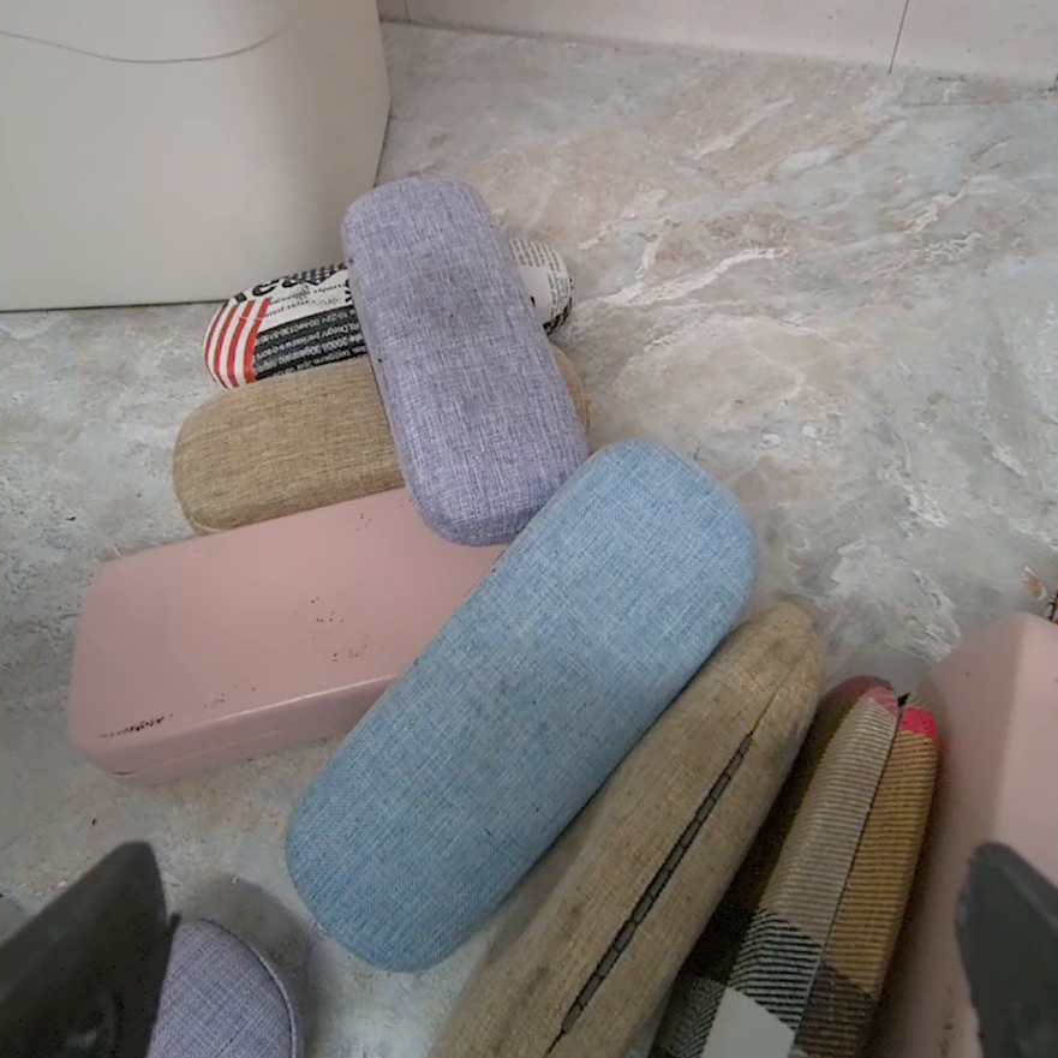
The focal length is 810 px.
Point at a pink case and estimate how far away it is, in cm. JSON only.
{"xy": [245, 637], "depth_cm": 26.8}
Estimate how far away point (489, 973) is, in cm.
19.6
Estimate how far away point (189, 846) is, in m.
0.26
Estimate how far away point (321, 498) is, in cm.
29.8
